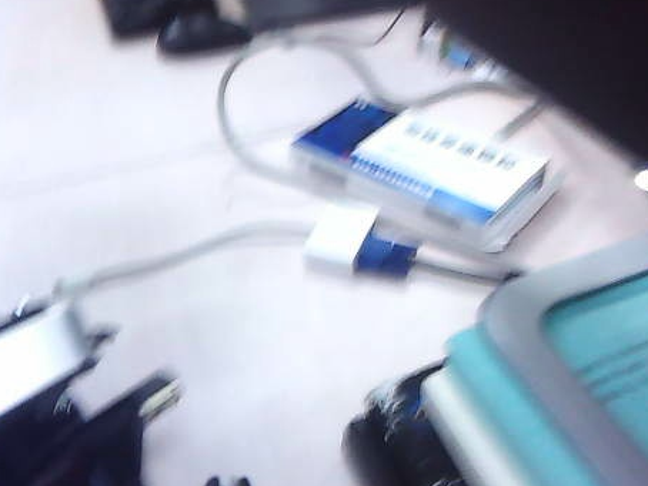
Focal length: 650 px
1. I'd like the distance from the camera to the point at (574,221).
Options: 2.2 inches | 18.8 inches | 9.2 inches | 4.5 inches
18.8 inches
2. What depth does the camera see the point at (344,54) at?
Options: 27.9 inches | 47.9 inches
27.9 inches
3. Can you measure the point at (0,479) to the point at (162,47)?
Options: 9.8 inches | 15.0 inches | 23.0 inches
23.0 inches
